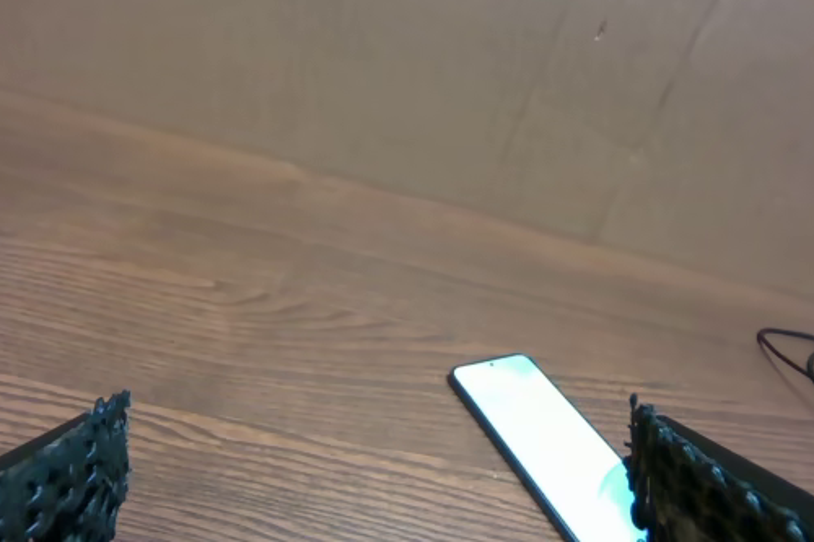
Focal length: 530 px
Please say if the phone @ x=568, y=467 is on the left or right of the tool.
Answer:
Right
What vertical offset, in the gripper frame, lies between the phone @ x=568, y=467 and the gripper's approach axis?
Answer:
Down 18.9 cm
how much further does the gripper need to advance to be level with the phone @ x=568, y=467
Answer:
~16.0 cm
